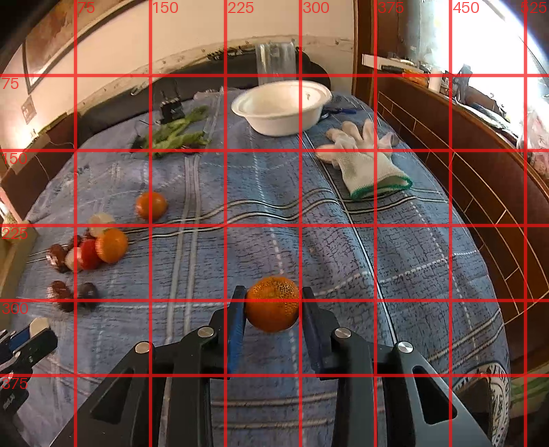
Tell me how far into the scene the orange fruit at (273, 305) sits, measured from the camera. Maybe 101 mm.
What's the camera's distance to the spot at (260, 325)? I'd say 102 mm.
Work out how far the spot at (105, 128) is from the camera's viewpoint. It's about 1010 mm away.
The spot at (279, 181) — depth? Estimated at 216 mm.
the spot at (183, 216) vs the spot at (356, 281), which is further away The spot at (183, 216), it's more distant.
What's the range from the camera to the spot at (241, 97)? Roughly 290 mm from the viewpoint.
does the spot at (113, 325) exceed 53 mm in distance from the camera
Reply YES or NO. YES
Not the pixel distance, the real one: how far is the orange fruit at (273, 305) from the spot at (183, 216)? It's about 140 mm.
